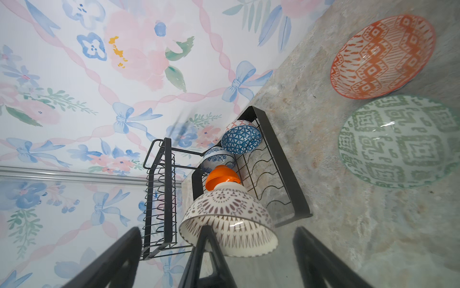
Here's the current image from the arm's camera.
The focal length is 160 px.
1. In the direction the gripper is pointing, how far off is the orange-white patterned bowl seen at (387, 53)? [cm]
23.8 centimetres
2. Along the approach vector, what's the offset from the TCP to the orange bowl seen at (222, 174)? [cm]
31.7 centimetres
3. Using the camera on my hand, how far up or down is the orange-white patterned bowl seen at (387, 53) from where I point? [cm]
9.4 centimetres up
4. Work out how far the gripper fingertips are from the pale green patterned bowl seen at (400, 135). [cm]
32.3 centimetres
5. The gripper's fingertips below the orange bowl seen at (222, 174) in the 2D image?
yes
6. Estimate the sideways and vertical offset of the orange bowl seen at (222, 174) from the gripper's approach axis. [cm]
1.9 centimetres to the right and 19.5 centimetres down
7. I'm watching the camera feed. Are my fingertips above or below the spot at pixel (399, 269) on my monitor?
above
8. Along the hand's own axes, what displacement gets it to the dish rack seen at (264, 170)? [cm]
13.7 centimetres to the right, 18.1 centimetres down and 31.5 centimetres forward
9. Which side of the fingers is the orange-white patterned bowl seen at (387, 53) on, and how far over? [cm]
28.6 centimetres to the right
